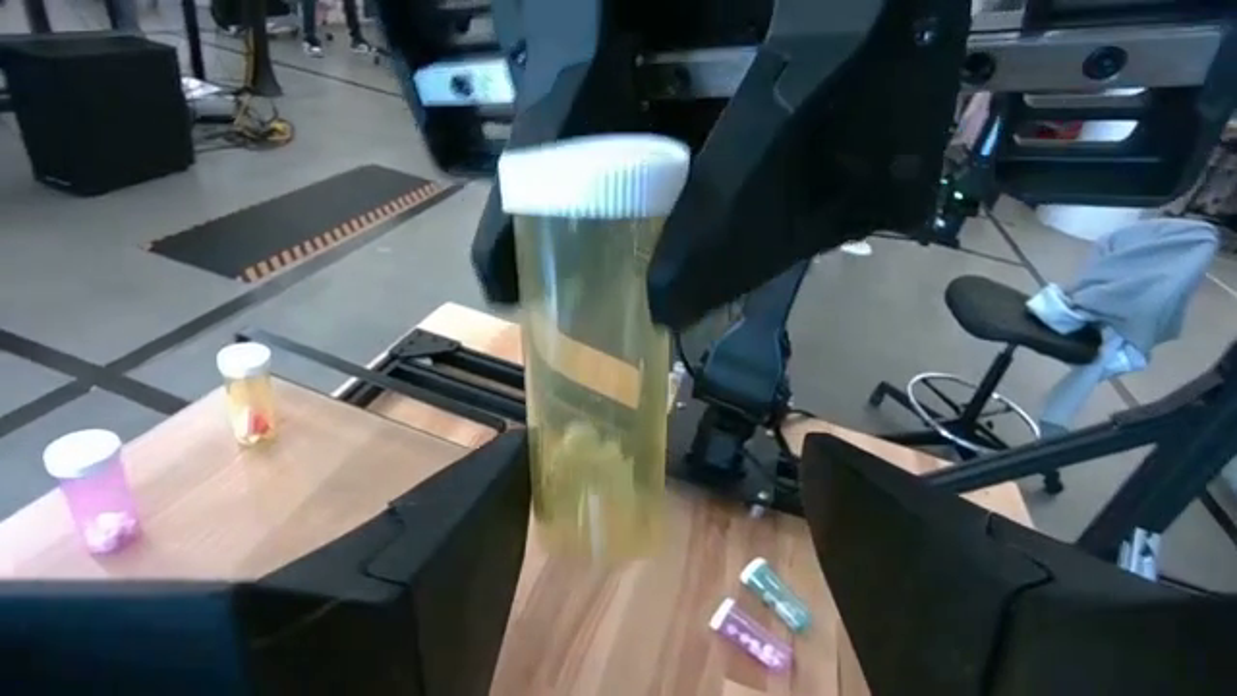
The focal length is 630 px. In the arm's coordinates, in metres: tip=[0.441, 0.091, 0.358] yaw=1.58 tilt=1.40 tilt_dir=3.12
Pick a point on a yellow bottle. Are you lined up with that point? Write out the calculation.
Yellow bottle: at (586, 348)
Going straight down, the gripper lands: below the picture
Error right in the picture ≈ -0.020 m
Error up in the picture ≈ 0.000 m
Picture right, in the arm's axes = (cos(yaw), sin(yaw)) = (cos(1.58), sin(1.58)) = (-0.009, 1.000)
Picture up, in the arm's axes = (-sin(yaw), cos(yaw)) = (-1.000, -0.009)
Move = error right * picture right + error up * picture up = -0.020 * (-0.009, 1.000) + 0.000 * (-1.000, -0.009) = (0.000, -0.020) m
New position = tip + move = (0.441, 0.091) + (0.000, -0.020) = (0.441, 0.071) m
Length of the move = sqrt(0.000^2 + (-0.020)^2) = 0.02000 m
Lined up (within 0.02 m)? 0.02000 >= 0.02, so no
